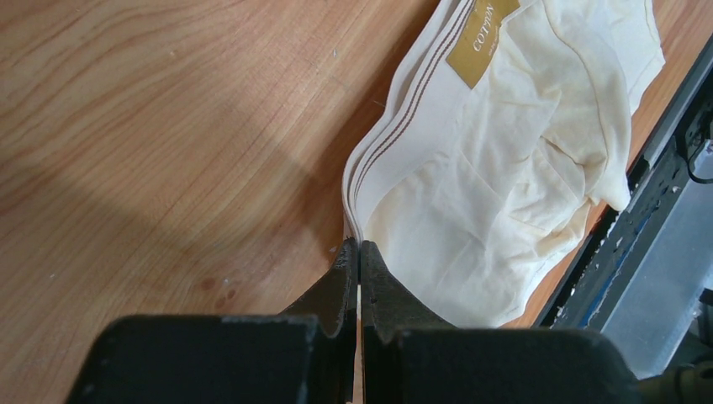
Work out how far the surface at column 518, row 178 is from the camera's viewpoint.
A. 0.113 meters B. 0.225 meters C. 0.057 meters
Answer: B
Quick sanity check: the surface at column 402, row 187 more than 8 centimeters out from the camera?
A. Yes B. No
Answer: A
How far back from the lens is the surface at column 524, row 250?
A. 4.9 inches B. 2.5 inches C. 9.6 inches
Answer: C
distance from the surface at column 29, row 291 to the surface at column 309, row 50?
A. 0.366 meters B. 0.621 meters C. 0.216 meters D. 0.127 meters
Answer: D
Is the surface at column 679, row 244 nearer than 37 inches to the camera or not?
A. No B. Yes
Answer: B
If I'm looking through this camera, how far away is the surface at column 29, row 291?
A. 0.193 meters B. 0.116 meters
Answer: B
